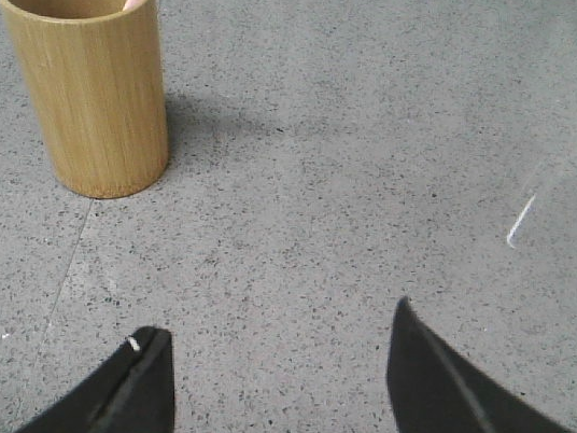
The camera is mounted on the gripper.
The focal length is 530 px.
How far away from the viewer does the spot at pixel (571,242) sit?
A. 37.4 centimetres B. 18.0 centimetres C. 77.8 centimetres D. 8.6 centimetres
A. 37.4 centimetres
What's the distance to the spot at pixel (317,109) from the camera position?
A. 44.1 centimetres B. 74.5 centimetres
A. 44.1 centimetres
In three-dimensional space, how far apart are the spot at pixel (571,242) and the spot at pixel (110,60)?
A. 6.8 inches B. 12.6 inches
B. 12.6 inches
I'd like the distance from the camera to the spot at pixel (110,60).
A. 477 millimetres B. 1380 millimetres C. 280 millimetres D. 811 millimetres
C. 280 millimetres
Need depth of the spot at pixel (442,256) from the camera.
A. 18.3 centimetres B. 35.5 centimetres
B. 35.5 centimetres
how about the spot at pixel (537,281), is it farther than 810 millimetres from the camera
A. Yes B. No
B. No
